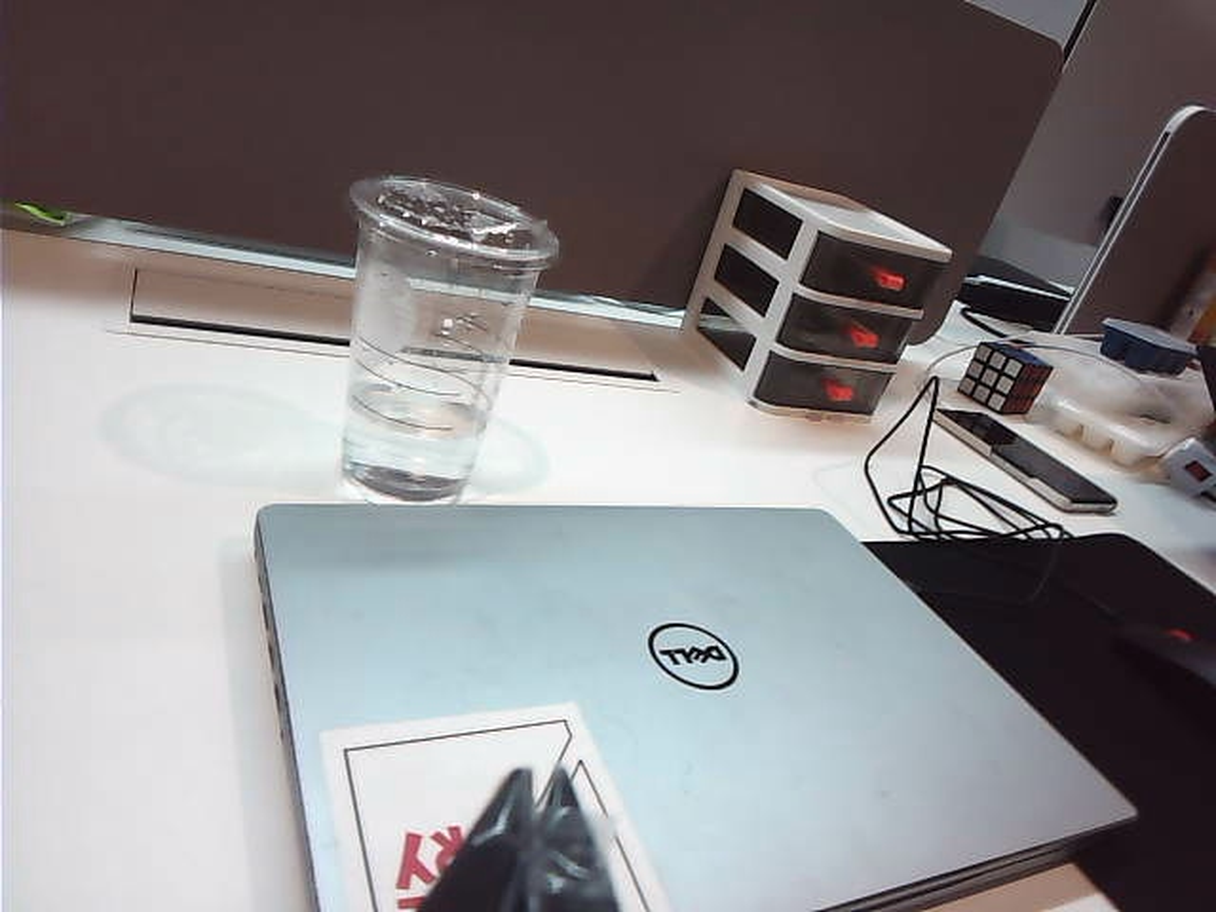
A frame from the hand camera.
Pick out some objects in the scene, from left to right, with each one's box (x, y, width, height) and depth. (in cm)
- silver dell laptop: [256, 505, 878, 407]; 33.9 cm
- clear plastic cup: [342, 177, 217, 325]; 36.6 cm
- small plastic drawer organizer: [684, 171, 266, 245]; 66.9 cm
- black cable: [863, 376, 209, 228]; 61.8 cm
- black mouse pad: [868, 534, 348, 378]; 52.6 cm
- smartphone: [935, 408, 182, 105]; 73.3 cm
- rubik's cube: [958, 342, 95, 72]; 89.2 cm
- white egg carton: [1028, 334, 184, 133]; 87.8 cm
- dark blue container: [1100, 317, 95, 59]; 89.1 cm

